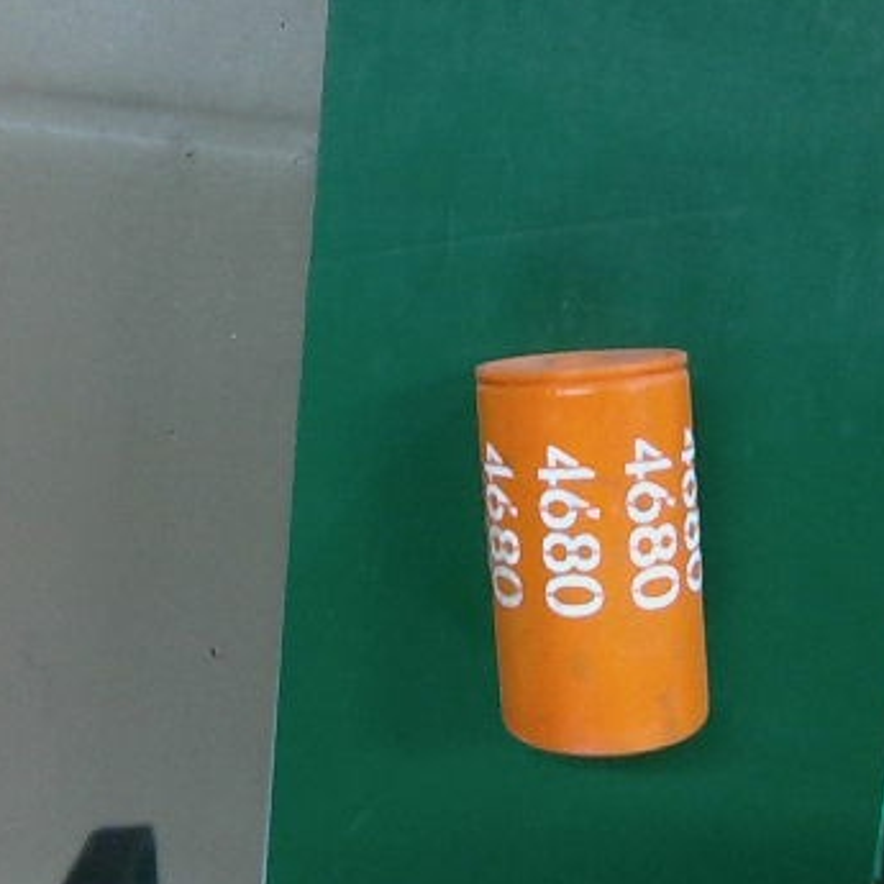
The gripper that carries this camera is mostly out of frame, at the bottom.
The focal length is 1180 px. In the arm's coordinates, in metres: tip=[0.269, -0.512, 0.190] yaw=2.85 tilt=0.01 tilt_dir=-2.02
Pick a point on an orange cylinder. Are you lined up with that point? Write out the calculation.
Orange cylinder: at (588, 431)
Spot straight below the gripper: (478, 627)
Error right in the picture ~ 0.022 m
Error up in the picture ~ 0.049 m
Picture right, in the arm's axes = (cos(yaw), sin(yaw)) = (cos(2.85), sin(2.85)) = (-0.958, 0.287)
Picture up, in the arm's axes = (-sin(yaw), cos(yaw)) = (-0.287, -0.958)
Move = error right * picture right + error up * picture up = 0.022 * (-0.958, 0.287) + 0.049 * (-0.287, -0.958) = (-0.035, -0.041) m
Goal = tip + move = (0.269, -0.512) + (-0.035, -0.041) = (0.234, -0.553) m
Length of the move = sqrt((-0.035)**2 + (-0.041)**2) = 0.054 m
Lined up (within 0.02 m)? 0.054 >= 0.02, so no
